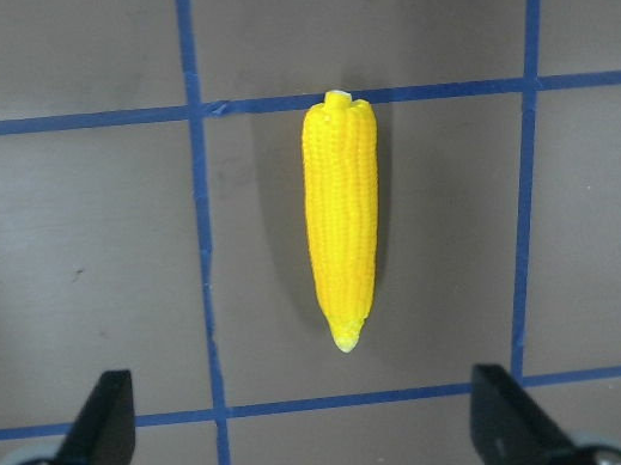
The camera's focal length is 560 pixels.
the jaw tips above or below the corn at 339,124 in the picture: Below
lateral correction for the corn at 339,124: Right
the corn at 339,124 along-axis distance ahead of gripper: 7.5 inches
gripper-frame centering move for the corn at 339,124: Right by 1.4 inches, up by 2.9 inches
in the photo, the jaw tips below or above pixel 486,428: Above
